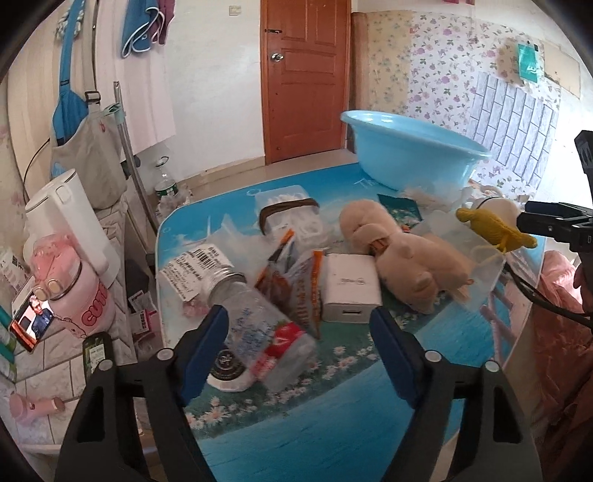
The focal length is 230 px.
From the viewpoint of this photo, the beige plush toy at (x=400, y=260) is 14.6 centimeters away.
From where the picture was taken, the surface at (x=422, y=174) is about 24.7 centimeters away.
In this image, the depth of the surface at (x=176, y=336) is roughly 14.1 centimeters.
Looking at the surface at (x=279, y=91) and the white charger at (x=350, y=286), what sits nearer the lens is the white charger at (x=350, y=286).
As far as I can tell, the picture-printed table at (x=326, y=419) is 10.2 centimeters from the camera.
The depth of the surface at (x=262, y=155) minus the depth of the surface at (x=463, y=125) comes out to 57.2 centimeters.
